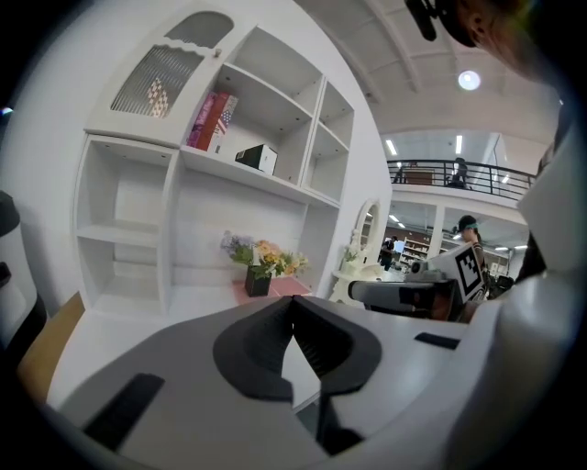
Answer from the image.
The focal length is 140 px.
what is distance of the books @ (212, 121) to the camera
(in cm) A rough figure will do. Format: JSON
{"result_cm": 34}
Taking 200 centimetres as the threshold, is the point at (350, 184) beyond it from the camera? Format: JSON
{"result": false}
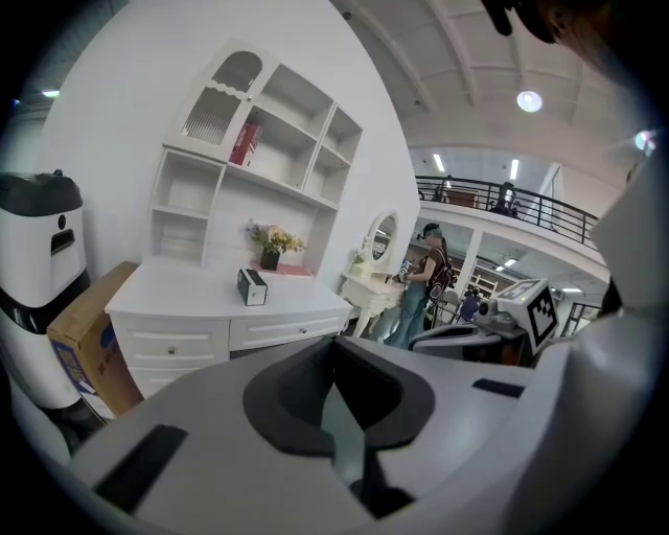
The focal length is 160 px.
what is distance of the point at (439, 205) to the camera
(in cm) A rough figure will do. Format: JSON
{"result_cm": 376}
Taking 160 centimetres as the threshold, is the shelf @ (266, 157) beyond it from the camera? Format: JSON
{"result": false}
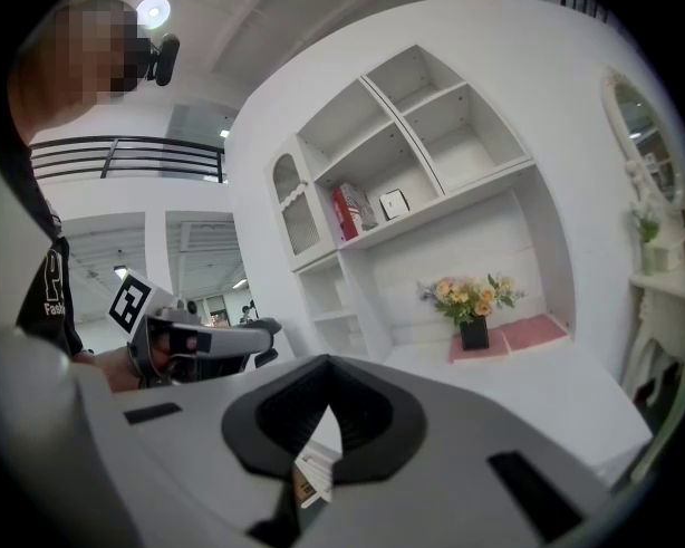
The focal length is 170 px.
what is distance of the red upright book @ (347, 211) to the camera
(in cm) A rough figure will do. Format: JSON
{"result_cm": 68}
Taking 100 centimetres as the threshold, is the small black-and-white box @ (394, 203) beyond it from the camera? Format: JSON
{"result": false}
